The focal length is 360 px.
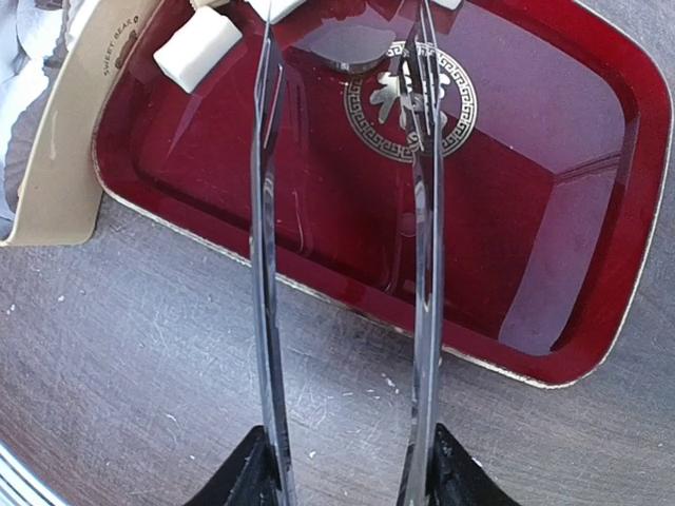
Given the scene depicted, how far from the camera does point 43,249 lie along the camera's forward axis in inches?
5.79

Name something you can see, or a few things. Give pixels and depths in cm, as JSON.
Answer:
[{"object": "red tray", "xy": [591, 211], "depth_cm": 13.4}]

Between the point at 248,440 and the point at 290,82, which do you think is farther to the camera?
the point at 290,82

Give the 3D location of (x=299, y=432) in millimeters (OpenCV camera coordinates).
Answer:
(-19, 80, 143)

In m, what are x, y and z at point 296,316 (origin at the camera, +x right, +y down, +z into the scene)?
(-0.019, 0.027, 0.142)

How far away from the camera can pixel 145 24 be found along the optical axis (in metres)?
0.123

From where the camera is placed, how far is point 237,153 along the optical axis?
139 mm

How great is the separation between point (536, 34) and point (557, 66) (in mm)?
19

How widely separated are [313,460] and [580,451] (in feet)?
0.454

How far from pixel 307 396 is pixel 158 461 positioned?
94 mm

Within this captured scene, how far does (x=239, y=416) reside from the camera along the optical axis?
144mm

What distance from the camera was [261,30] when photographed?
13.7 cm

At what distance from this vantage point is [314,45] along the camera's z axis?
5.36 inches

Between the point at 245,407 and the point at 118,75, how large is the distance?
15.7 cm

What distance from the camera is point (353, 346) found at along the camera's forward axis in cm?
14.1

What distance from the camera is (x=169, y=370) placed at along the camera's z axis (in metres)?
0.145

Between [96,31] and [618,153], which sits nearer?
[96,31]

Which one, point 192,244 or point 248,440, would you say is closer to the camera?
point 248,440
